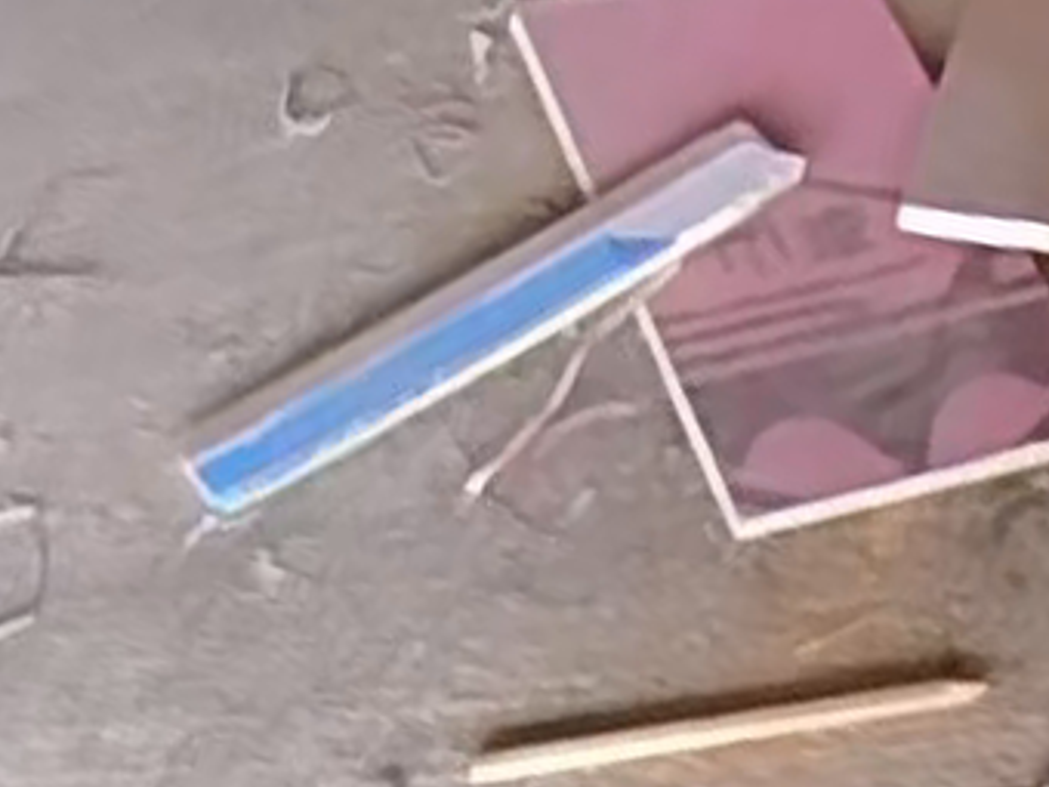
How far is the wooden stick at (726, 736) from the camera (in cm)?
59.4
